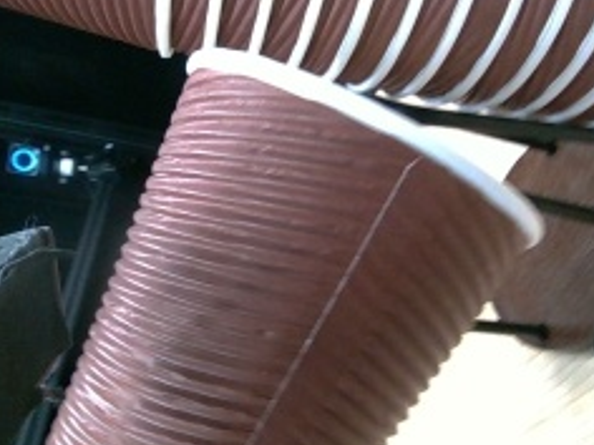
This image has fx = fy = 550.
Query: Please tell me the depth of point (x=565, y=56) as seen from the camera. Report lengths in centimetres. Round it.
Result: 17 centimetres
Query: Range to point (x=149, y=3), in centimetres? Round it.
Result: 15 centimetres
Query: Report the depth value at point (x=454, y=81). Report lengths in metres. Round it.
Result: 0.17 metres
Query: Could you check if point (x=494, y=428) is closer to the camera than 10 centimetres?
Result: no
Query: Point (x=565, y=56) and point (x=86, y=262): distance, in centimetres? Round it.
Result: 122 centimetres
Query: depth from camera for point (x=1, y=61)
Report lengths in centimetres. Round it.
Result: 128 centimetres
